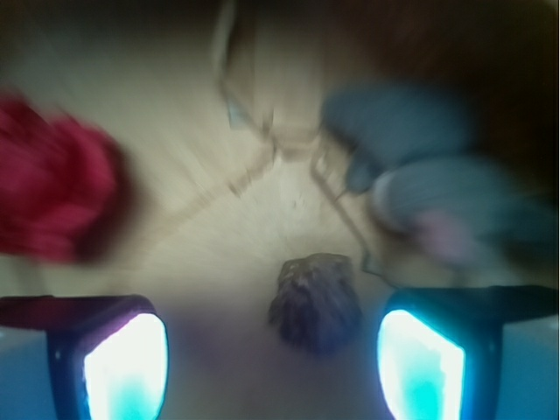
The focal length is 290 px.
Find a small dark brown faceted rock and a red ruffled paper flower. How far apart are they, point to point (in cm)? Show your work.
Small dark brown faceted rock: at (315, 303), depth ≈ 10.4 cm
Red ruffled paper flower: at (53, 205), depth ≈ 8.4 cm
Difference across the image ≈ 9.0 cm
Depth difference = 10.4 - 8.4 = 2.0 cm
Total distance = √(difference across the image² + depth difference²) = √(9.0² + 2.0²) = 9.2 cm
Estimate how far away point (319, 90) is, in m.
0.110
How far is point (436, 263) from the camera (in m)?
0.108
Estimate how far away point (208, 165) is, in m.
0.109
